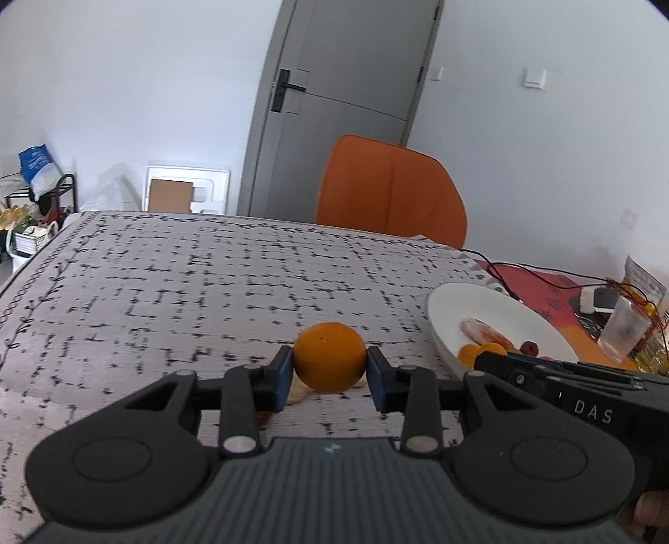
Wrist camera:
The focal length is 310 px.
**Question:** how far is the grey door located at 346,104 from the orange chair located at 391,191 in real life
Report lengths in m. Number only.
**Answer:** 0.954

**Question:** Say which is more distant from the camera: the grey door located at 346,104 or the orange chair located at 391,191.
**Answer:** grey door

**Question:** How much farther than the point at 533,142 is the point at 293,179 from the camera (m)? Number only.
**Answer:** 0.755

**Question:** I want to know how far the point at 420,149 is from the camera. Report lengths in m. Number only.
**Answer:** 1.531

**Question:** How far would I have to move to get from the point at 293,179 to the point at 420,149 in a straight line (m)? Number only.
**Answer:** 0.710

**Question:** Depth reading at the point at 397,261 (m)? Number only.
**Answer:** 0.444

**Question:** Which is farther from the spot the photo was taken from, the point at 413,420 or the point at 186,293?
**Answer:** point at 186,293

